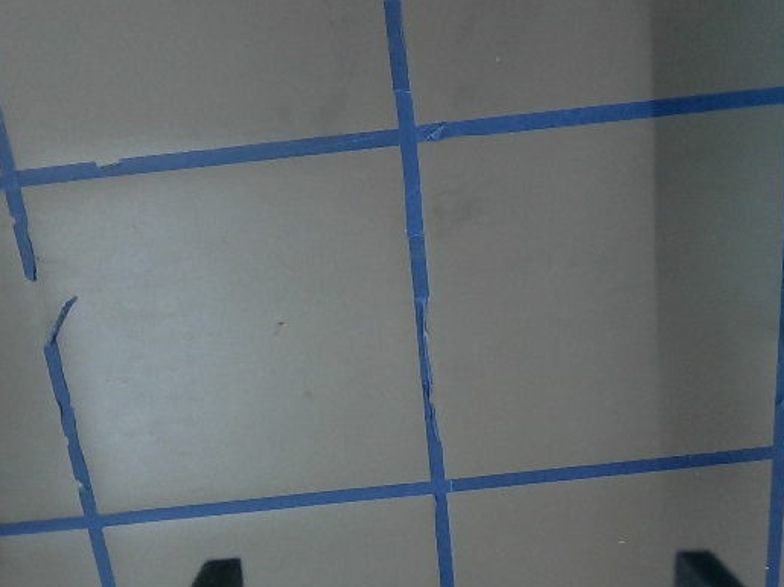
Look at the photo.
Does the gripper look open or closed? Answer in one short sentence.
The gripper looks open, with its two dark fingertips far apart at the bottom edge.

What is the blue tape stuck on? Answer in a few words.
A flat, plain grayish surface

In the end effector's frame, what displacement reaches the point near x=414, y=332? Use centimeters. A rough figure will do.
0 cm left, then 1 cm up, then 31 cm forward.

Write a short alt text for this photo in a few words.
Blue tape grid on a grayish surface

